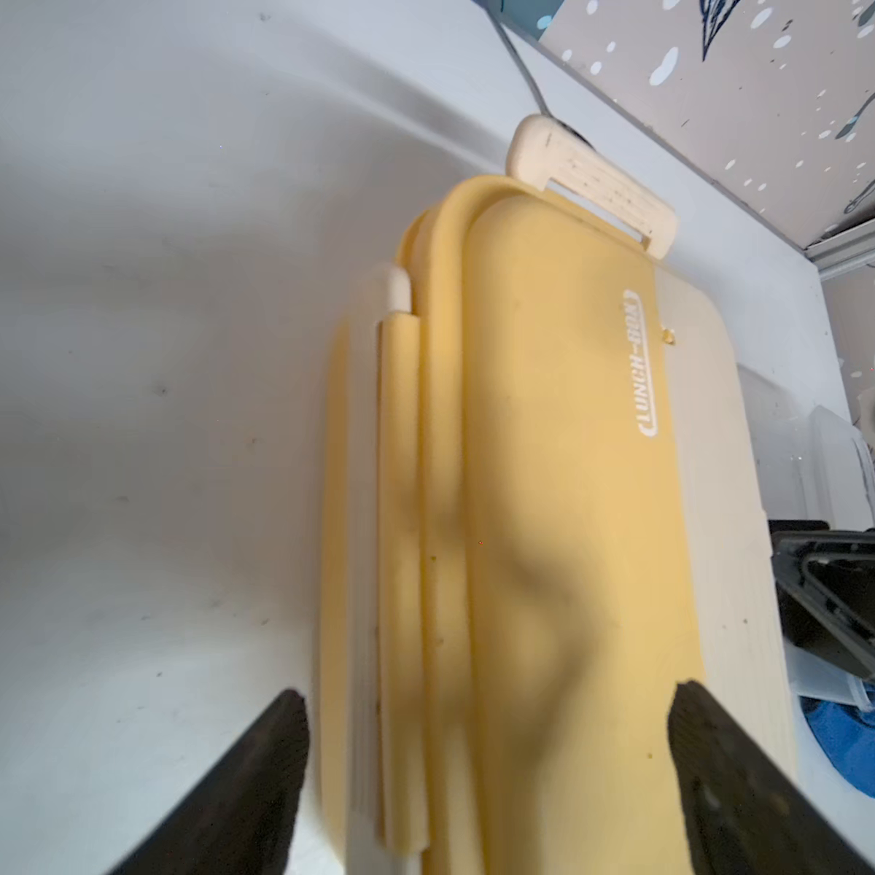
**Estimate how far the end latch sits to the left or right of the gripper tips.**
Right 36 millimetres.

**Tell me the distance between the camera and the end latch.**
166 millimetres.

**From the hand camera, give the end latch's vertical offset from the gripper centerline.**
Up 82 millimetres.

